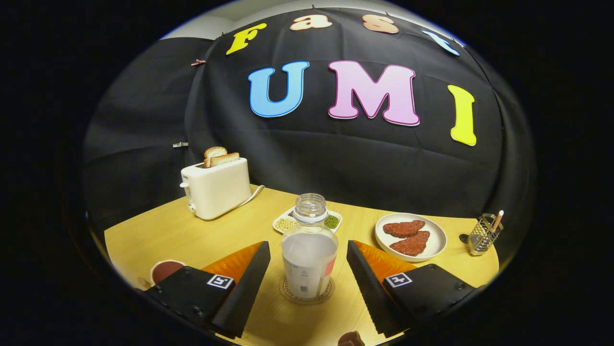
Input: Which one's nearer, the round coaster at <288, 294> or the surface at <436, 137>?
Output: round coaster at <288, 294>
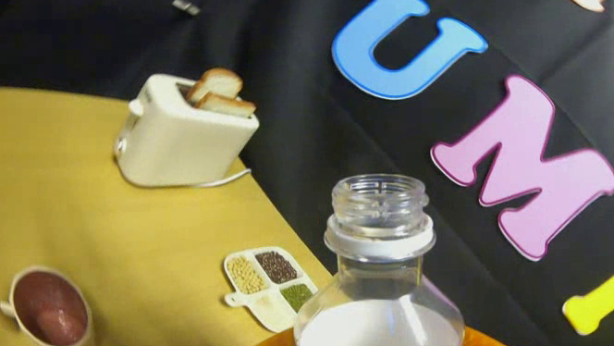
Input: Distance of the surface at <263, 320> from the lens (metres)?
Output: 0.360
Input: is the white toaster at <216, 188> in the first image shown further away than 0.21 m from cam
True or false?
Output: True
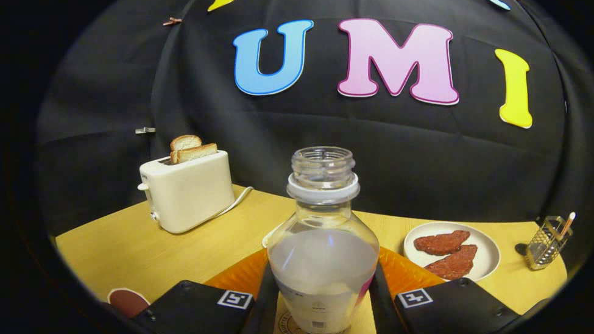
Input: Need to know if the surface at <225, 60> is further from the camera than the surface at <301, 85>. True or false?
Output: True
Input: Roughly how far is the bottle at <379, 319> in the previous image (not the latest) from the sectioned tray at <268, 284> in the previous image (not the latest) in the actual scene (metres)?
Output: 0.377
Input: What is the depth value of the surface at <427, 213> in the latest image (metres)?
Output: 0.474
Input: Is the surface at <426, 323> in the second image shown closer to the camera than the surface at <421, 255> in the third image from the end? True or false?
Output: True
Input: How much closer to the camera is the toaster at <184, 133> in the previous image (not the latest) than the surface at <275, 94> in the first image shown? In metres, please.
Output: 0.145
